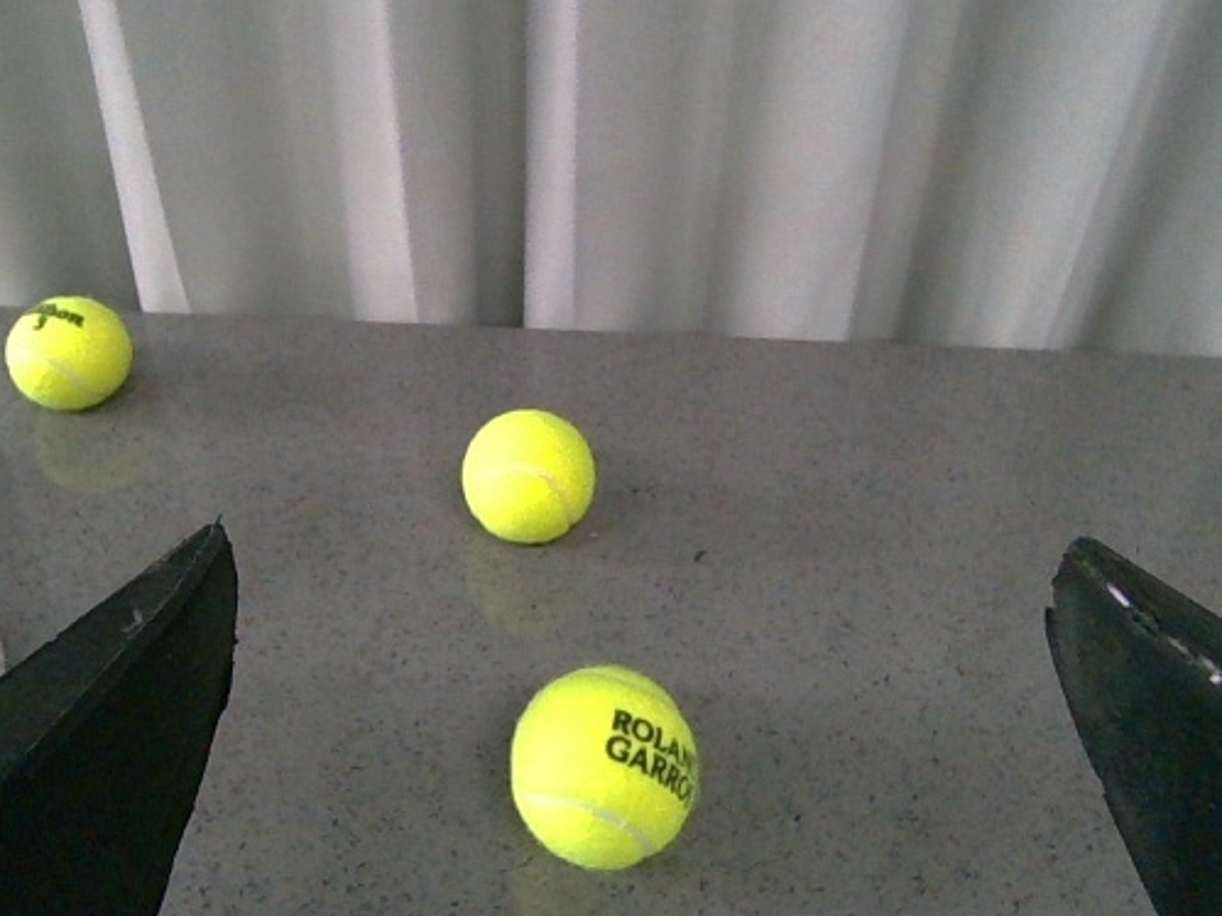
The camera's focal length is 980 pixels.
Do you know how wide the ball at pixel x=603, y=758 is, in inches? No need to be exact.
3 in
